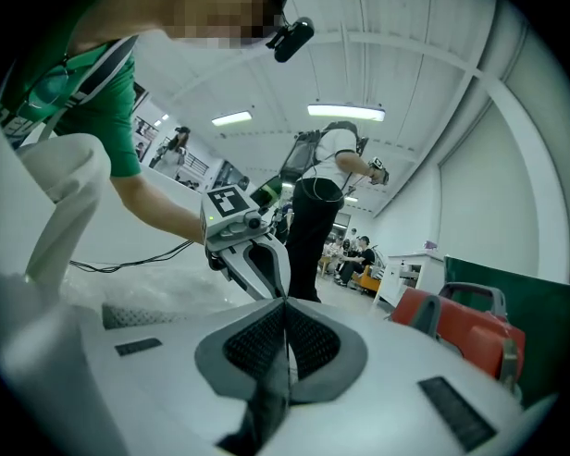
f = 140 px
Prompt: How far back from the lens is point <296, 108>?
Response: Approximately 2.224 metres.

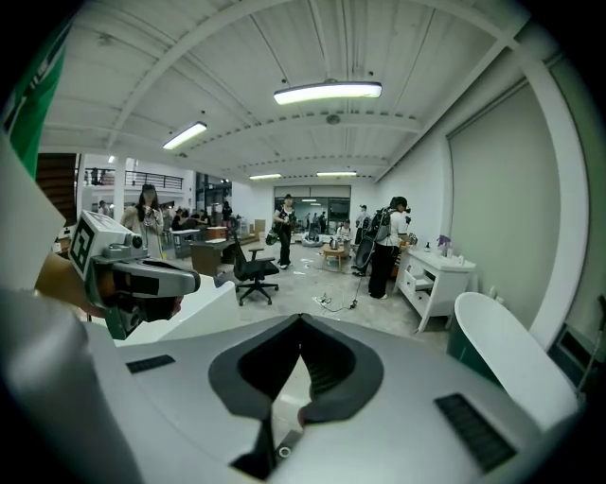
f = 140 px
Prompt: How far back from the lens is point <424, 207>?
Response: Approximately 1.981 metres.

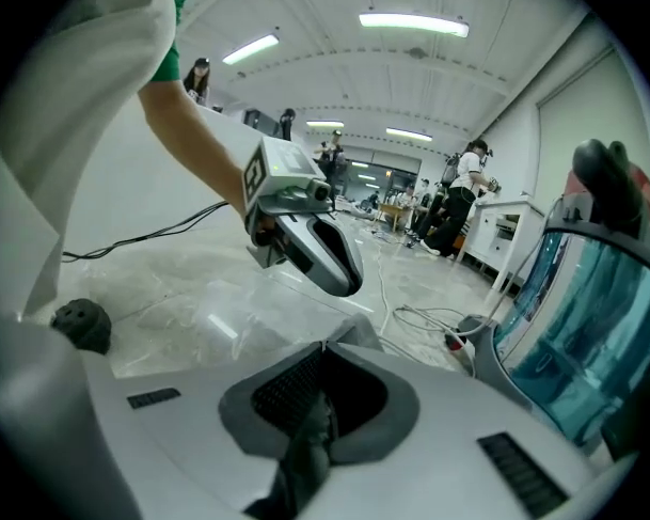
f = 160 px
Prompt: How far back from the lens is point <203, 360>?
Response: Approximately 0.179 metres.

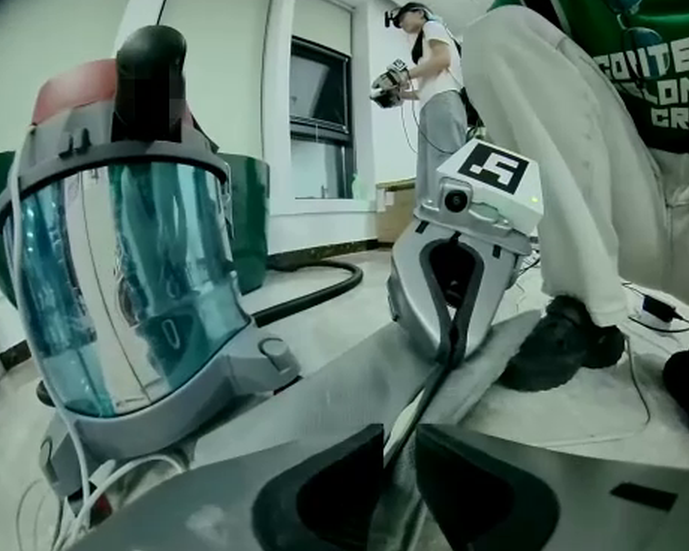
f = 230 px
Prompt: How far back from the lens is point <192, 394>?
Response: Approximately 0.203 metres.

